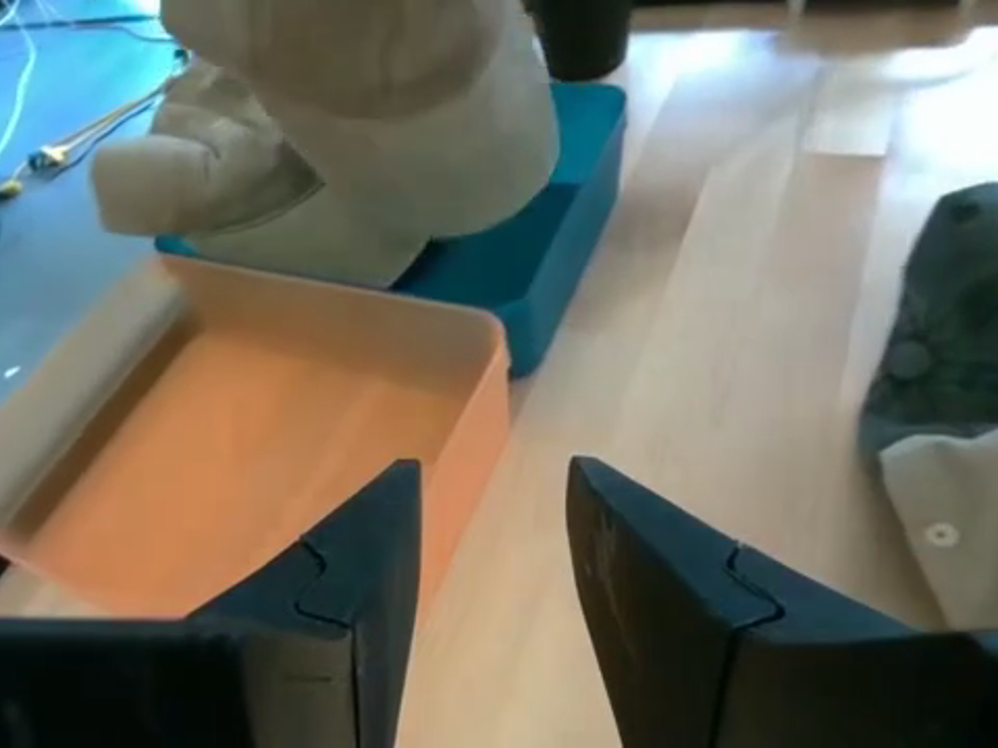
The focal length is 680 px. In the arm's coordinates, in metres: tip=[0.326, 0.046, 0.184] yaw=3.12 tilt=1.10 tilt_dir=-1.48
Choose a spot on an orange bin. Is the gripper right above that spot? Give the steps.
Orange bin: pixel (229, 449)
Going straight down, the gripper lands: below the image
Offset right in the image: about -0.166 m
Offset up in the image: about 0.171 m
Image right, in the arm's axes = (cos(yaw), sin(yaw)) = (cos(3.12), sin(3.12)) = (-1.000, 0.022)
Image up, in the arm's axes = (-sin(yaw), cos(yaw)) = (-0.022, -1.000)
Move = offset right * image right + offset up * image up = -0.166 * (-1.000, 0.022) + 0.171 * (-0.022, -1.000) = (0.162, -0.175) m
Target = tip + move = (0.326, 0.046) + (0.162, -0.175) = (0.488, -0.129) m
Length of the move = sqrt(0.162^2 + (-0.175)^2) = 0.238 m
Lined up (within 0.02 m)? 0.238 >= 0.02, so no
